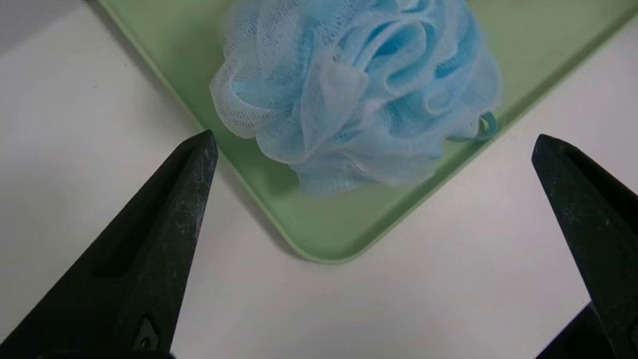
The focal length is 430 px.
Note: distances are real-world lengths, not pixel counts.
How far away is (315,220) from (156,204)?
0.605 feet

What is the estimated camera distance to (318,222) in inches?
10.82

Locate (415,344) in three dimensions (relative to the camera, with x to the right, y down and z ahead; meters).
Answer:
(0.065, 0.109, 0.284)

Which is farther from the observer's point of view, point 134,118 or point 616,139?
point 616,139

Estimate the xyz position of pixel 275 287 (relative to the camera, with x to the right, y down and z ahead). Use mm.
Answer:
(-27, 67, 272)

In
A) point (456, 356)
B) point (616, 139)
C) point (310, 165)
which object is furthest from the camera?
point (616, 139)

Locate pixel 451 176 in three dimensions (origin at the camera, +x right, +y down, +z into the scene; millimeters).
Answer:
(90, -2, 286)

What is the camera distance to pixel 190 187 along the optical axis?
103mm

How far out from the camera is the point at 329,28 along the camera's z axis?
17.3cm

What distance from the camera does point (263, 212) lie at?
273 mm

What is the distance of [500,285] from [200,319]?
200mm

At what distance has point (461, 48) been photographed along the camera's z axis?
196 mm

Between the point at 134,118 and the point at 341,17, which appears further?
the point at 134,118

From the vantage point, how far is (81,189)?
0.258m

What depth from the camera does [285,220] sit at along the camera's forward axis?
272 mm

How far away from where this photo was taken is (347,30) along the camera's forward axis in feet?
0.562

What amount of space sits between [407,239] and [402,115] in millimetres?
116

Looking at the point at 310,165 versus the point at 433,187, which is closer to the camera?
the point at 310,165

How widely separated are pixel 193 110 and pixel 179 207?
0.182 meters

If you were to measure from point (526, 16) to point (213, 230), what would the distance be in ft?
0.878

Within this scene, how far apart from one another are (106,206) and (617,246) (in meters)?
0.256

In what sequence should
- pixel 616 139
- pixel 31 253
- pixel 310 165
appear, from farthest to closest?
pixel 616 139
pixel 31 253
pixel 310 165

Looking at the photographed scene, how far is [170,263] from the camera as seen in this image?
0.299ft
